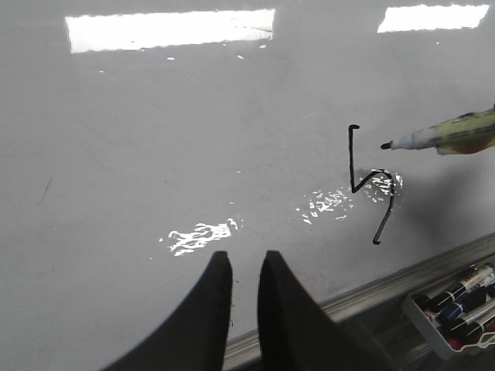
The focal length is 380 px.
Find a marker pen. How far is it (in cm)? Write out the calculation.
Position in the image: (468, 133)
Opposite edges: (437, 125), (447, 154)
Apparent span = √((447 − 437)² + (154 − 125)²) = 31 px
True span ≈ 2.3 cm
Depth = focal length × true span ÷ apparent span = 380 × 2.3 ÷ 31 = 28.2 cm
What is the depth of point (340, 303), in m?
0.310
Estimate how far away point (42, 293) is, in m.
0.228
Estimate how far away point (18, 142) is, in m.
0.229
